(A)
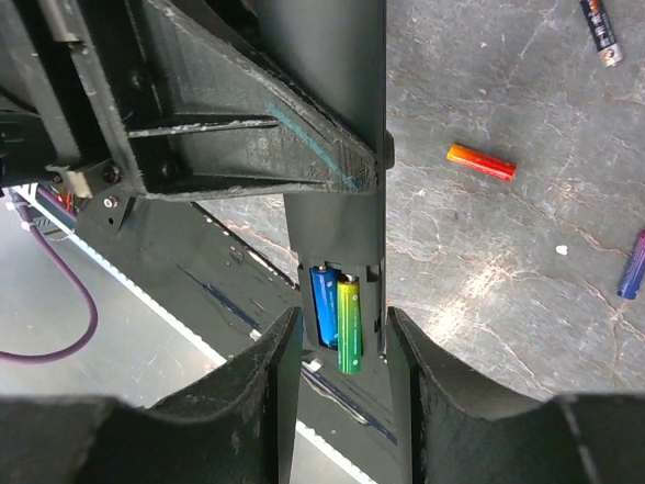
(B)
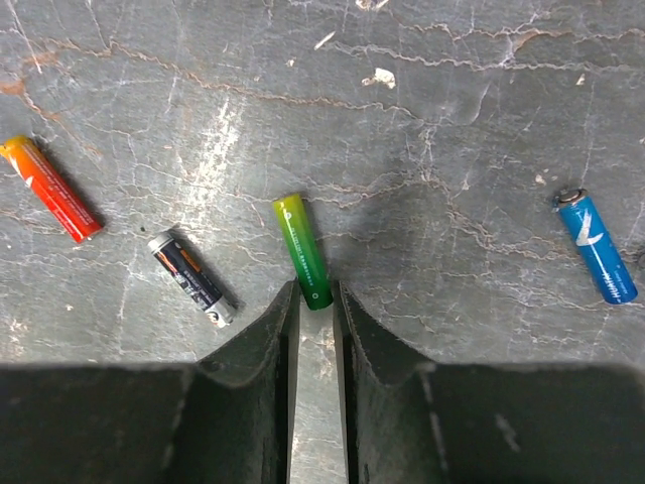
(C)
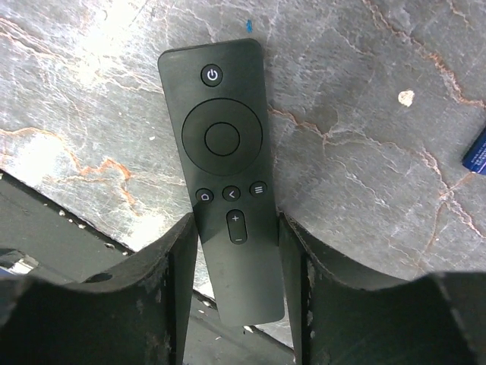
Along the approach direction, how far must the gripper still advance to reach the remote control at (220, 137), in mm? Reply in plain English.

Something like 9 millimeters.

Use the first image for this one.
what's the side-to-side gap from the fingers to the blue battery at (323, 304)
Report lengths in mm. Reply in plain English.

For the blue battery at (323, 304): 9 millimeters left.

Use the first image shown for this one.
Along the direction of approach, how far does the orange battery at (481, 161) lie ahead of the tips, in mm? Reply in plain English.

137 millimeters from the fingertips.

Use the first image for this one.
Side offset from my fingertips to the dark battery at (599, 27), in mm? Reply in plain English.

136 millimeters right to line up with the dark battery at (599, 27).

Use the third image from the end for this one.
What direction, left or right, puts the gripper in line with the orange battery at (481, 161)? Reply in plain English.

Right, no doubt.

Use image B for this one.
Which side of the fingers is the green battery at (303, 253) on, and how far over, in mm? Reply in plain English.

Something like 4 millimeters left.

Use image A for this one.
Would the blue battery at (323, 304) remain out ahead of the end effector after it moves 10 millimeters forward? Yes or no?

Yes.

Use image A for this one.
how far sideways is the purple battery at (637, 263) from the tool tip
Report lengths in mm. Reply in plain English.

My estimate is 177 millimeters right.

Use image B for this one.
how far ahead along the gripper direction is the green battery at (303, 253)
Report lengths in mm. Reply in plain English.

Looks like 7 millimeters.

